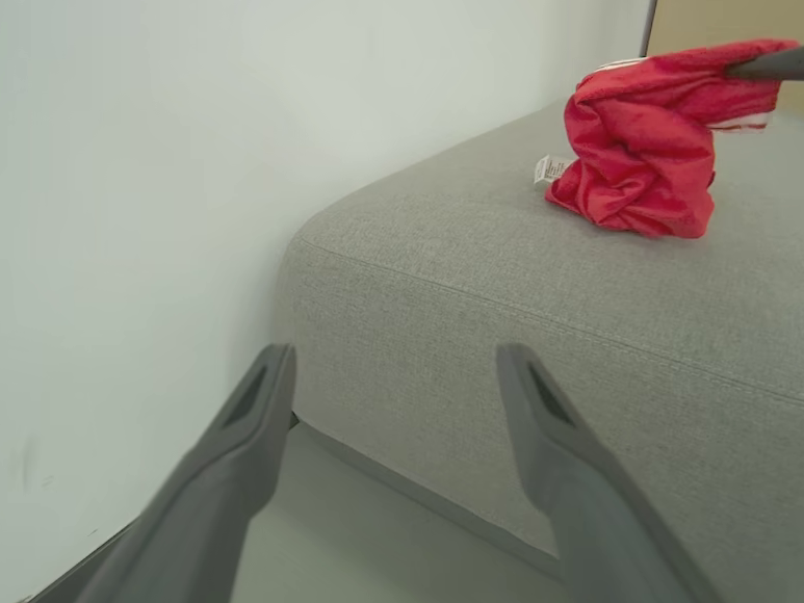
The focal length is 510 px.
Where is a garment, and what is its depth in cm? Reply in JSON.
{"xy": [649, 104], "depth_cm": 41.0}
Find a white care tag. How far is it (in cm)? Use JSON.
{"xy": [552, 166], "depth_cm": 52.2}
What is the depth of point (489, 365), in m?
0.410
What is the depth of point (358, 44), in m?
0.620
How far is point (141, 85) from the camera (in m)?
0.428
